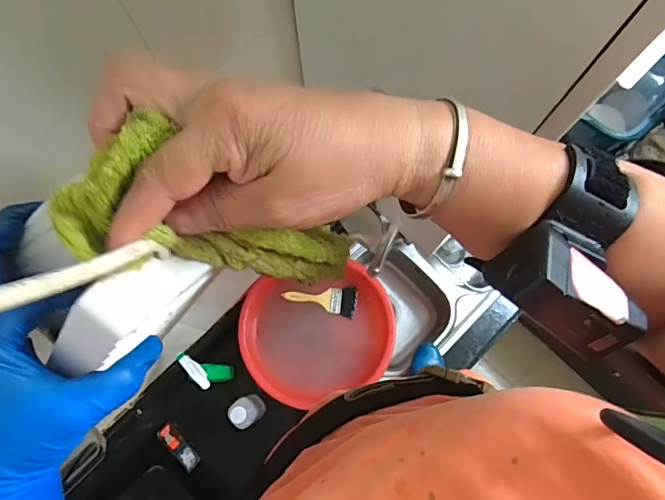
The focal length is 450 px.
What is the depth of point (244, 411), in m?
1.055
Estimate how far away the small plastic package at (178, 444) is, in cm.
113.2
